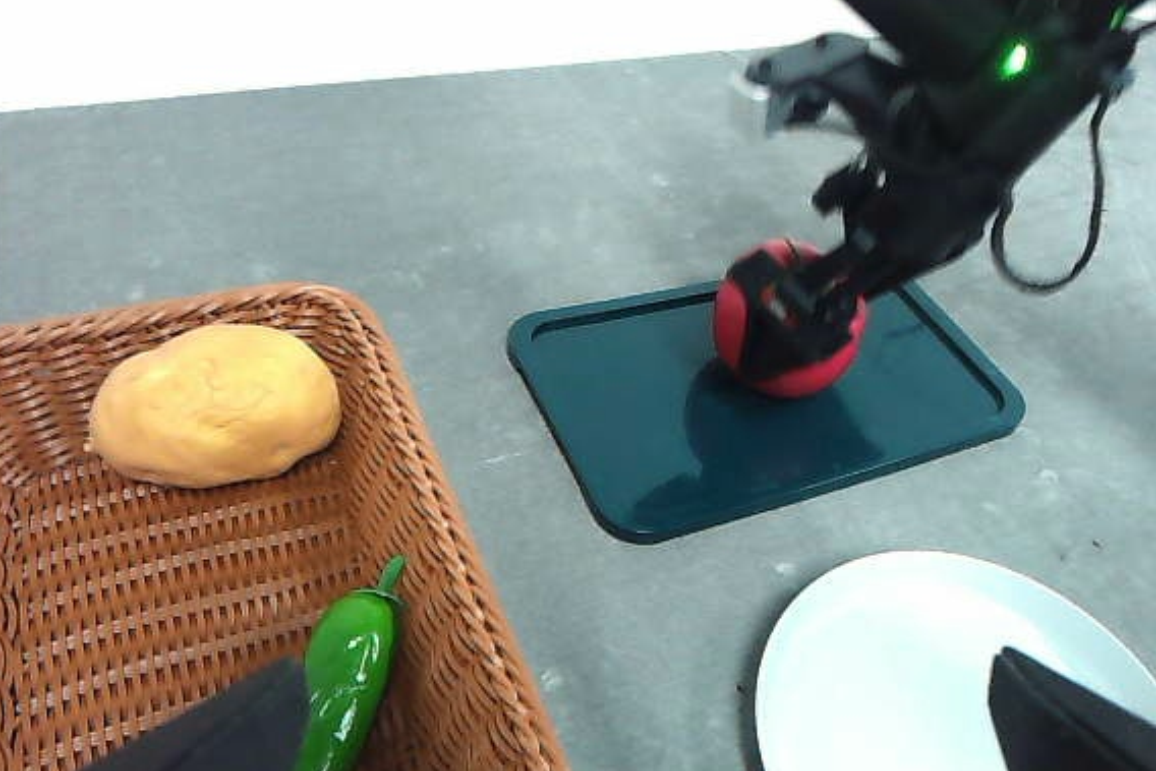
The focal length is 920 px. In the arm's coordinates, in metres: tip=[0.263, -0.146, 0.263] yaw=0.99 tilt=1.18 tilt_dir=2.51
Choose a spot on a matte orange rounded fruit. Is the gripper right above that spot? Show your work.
Matte orange rounded fruit: at (216, 405)
Going straight down, the gripper lands: below the picture
Offset right in the picture ≈ -0.154 m
Offset up in the picture ≈ 0.213 m
Picture right, in the arm's axes = (cos(yaw), sin(yaw)) = (cos(0.99), sin(0.99)) = (0.549, 0.836)
Picture up, in the arm's axes = (-sin(yaw), cos(yaw)) = (-0.836, 0.549)
Move = offset right × picture right + offset up × picture up = -0.154 × (0.549, 0.836) + 0.213 × (-0.836, 0.549) = (-0.263, -0.012) m
Target = tip + move = (0.263, -0.146) + (-0.263, -0.012) = (0.000, -0.158) m
Distance to move = √((-0.263)² + (-0.012)²) = 0.263 m
Lined up (within 0.02 m)? 0.263 ≥ 0.02, so no
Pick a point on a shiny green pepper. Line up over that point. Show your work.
Shiny green pepper: at (332, 721)
Going straight down, the gripper lands: below the picture
Offset right in the picture ≈ -0.088 m
Offset up in the picture ≈ 0.101 m
Picture right, in the arm's axes = (cos(yaw), sin(yaw)) = (cos(0.99), sin(0.99)) = (0.549, 0.836)
Picture up, in the arm's axes = (-sin(yaw), cos(yaw)) = (-0.836, 0.549)
Move = offset right × picture right + offset up × picture up = -0.088 × (0.549, 0.836) + 0.101 × (-0.836, 0.549) = (-0.133, -0.018) m
Target = tip + move = (0.263, -0.146) + (-0.133, -0.018) = (0.130, -0.164) m
Distance to move = √((-0.133)² + (-0.018)²) = 0.134 m
Lined up already (within 0.02 m)? 0.134 ≥ 0.02, so no
